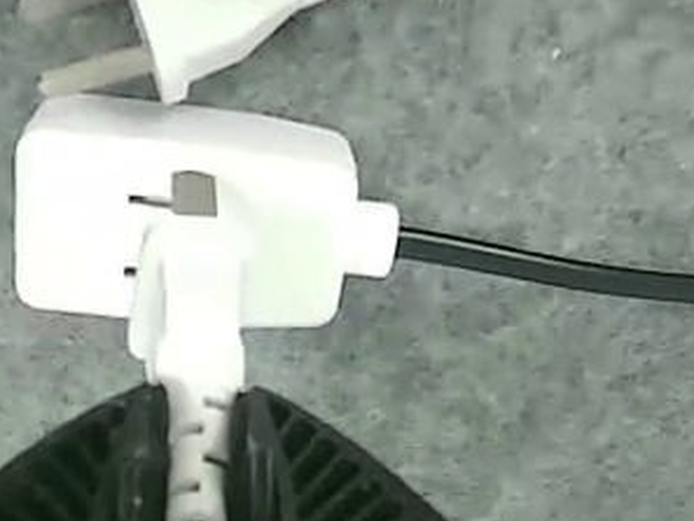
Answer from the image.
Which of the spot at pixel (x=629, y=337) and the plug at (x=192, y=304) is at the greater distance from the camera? the spot at pixel (x=629, y=337)
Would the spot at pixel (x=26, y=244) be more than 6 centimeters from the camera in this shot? yes
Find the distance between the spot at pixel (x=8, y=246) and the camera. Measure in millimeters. That's 173 millimeters.
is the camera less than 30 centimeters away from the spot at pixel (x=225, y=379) yes
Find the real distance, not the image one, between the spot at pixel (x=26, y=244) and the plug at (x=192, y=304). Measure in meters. 0.030 meters
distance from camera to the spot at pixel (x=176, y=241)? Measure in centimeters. Looks like 14.4 centimeters.
